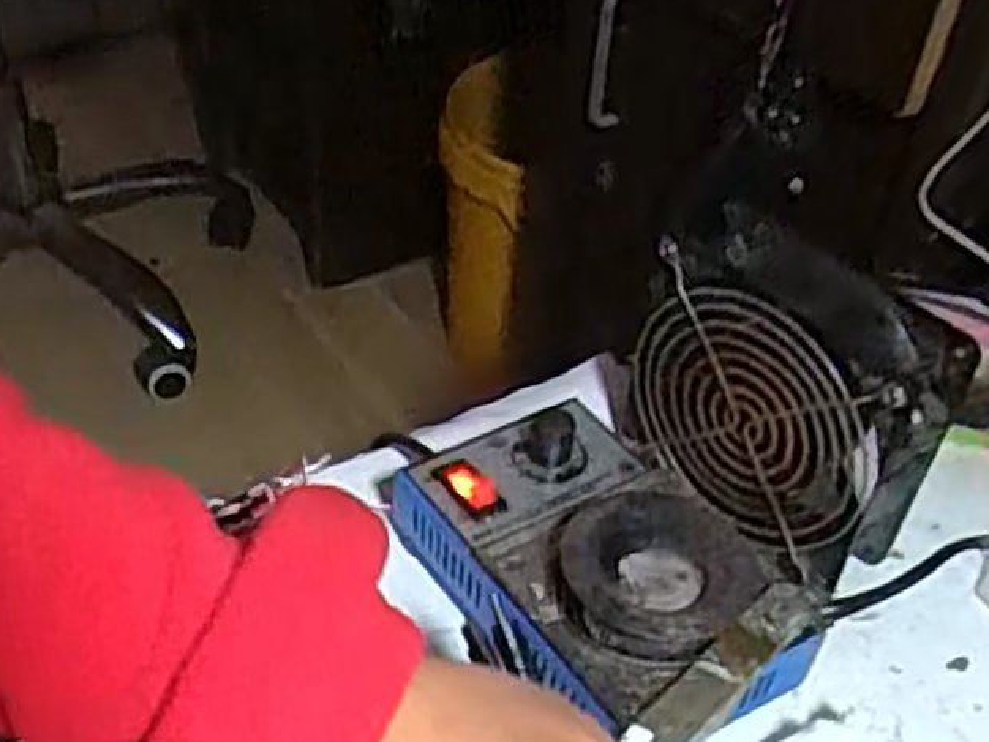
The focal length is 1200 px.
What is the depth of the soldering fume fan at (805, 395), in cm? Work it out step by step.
Endpoints: (649, 308), (923, 480)
Actual span ≈ 13.1 cm
Apparent span = sqrt((923 - 649)^2 + (480 - 308)^2) = 324 px
Distance = focal length * actual span / apparent span = 1200 * 13.1 / 324 = 48.5 cm
